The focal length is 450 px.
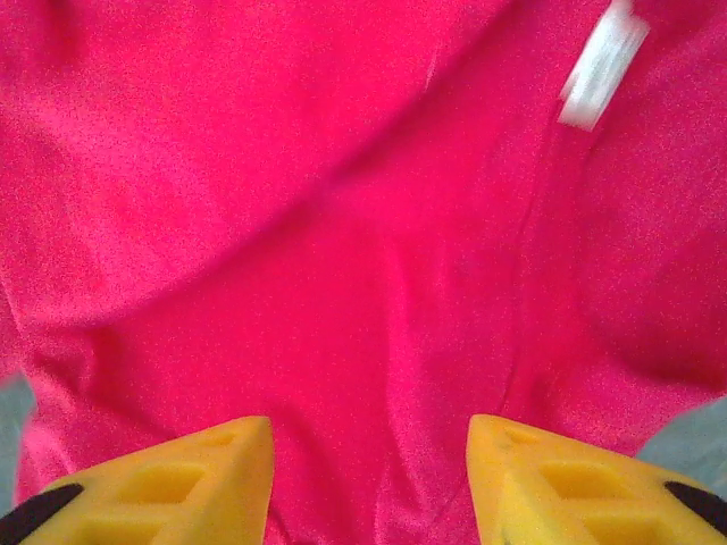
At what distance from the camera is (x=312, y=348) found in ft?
0.581

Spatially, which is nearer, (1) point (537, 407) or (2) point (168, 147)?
(1) point (537, 407)

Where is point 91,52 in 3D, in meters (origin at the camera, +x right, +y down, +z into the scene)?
(-0.120, -0.094, 0.190)

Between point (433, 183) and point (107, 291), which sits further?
point (107, 291)

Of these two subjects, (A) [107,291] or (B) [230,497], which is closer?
(B) [230,497]

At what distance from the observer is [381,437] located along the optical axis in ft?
0.564

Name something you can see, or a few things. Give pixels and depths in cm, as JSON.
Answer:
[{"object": "small white tag", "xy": [599, 61], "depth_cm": 13.5}]

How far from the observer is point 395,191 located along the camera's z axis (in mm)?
167

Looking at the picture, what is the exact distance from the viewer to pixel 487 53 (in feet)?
0.498

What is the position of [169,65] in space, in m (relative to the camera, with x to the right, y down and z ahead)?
(-0.082, -0.084, 0.181)

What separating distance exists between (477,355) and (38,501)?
128 mm

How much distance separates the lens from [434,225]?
16.7cm

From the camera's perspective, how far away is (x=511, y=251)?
16.3 centimetres

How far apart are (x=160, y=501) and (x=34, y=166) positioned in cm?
19.4

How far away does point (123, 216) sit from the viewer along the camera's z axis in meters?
0.188

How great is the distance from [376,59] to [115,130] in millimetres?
116

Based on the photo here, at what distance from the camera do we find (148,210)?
18.5 cm

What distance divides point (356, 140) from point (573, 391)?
0.386ft
